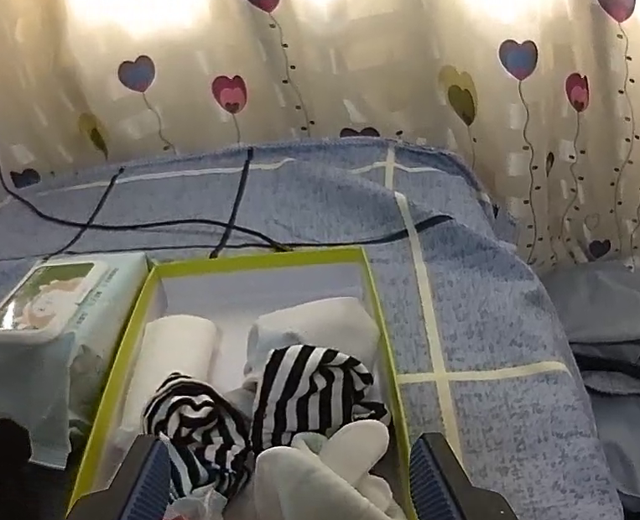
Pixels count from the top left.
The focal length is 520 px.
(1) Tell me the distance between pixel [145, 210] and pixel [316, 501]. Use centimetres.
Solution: Roughly 41.8 cm in a straight line.
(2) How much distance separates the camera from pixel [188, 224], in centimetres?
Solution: Depth: 48.9 cm.
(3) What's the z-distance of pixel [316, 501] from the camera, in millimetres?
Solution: I'd say 172 mm.
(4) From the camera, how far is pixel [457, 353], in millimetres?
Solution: The depth is 311 mm.
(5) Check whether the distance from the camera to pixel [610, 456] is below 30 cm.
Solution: nope
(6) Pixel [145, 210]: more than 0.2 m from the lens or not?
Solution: yep
